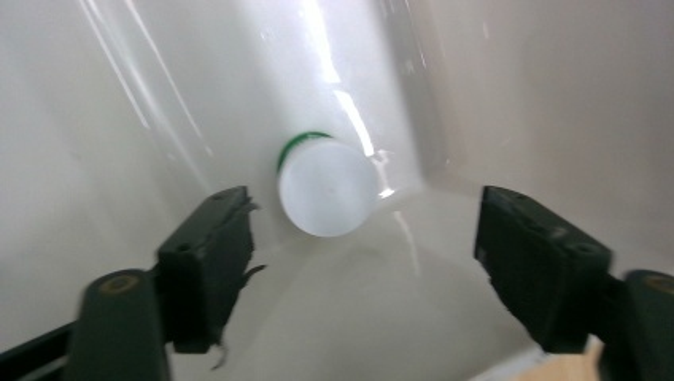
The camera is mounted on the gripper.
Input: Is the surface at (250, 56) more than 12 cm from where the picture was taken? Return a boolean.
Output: True
